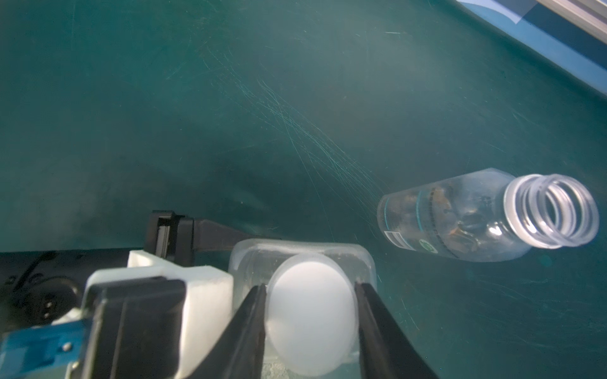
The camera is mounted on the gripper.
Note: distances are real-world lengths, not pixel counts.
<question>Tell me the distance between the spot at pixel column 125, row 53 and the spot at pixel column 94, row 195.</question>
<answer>176 millimetres</answer>
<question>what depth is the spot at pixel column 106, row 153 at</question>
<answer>251 millimetres</answer>
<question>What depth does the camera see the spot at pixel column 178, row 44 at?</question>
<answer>291 millimetres</answer>
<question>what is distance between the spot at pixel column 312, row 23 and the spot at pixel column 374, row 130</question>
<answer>182 millimetres</answer>
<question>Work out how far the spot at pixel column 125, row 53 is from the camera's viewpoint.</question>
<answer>279 millimetres</answer>
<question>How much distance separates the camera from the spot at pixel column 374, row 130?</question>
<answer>301 millimetres</answer>
